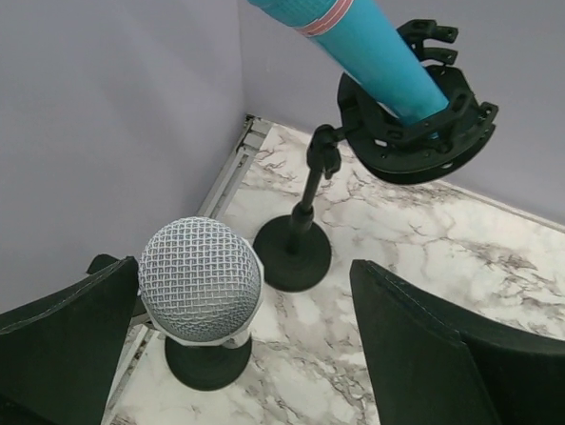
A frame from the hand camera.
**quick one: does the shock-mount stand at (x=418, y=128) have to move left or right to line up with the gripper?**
left

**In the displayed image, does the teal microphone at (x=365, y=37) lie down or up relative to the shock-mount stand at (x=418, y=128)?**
up

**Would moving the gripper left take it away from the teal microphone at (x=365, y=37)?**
yes

